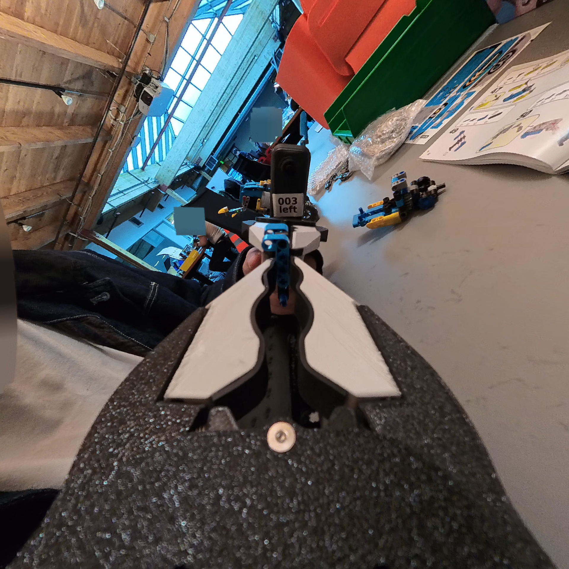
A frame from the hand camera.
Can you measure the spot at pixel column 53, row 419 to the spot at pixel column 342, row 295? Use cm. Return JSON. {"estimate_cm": 29.7}
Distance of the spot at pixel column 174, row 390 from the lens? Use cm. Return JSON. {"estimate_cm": 6.5}
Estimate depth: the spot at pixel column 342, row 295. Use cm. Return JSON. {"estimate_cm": 10.1}
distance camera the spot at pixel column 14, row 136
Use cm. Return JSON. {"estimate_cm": 300.0}
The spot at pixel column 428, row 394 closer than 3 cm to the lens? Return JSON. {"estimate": false}
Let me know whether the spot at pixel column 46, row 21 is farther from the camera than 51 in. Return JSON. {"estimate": true}
